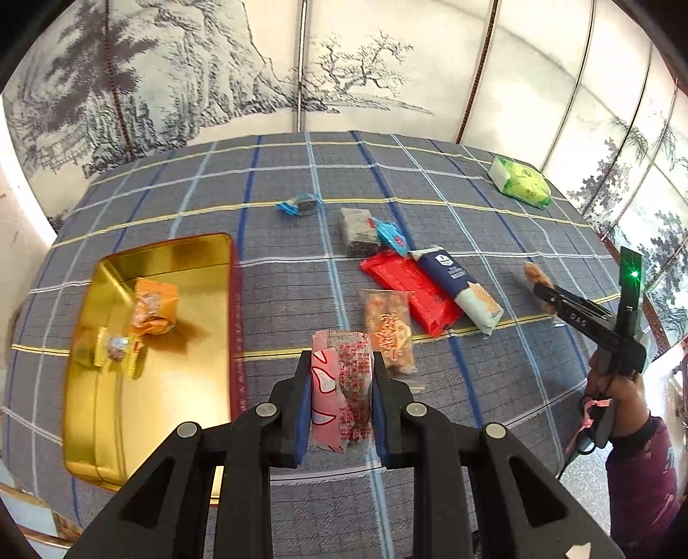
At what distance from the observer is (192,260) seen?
0.26 metres

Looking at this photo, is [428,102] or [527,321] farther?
[428,102]

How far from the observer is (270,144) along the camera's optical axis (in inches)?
18.34

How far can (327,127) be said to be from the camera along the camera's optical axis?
628 mm

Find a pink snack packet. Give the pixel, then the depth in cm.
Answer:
(341, 389), 9.8 cm

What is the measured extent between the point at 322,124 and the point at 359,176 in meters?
0.35

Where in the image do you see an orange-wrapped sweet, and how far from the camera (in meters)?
(153, 305), 0.195 meters

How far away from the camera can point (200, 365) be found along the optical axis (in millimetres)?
212

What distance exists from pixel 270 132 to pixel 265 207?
0.42 meters

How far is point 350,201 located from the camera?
36.4cm

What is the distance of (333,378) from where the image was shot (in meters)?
0.10

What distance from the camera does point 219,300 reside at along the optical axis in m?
0.25

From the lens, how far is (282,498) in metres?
0.15

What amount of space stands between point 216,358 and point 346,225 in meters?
0.20

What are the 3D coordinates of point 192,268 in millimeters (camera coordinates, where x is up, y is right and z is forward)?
(28, -170, 266)

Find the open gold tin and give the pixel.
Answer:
(99,439)

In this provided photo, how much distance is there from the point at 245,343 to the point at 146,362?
0.359 feet

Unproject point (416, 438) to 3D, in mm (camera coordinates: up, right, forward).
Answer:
(-43, 22, 67)

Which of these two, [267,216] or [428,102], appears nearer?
[267,216]

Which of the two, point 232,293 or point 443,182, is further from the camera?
point 443,182
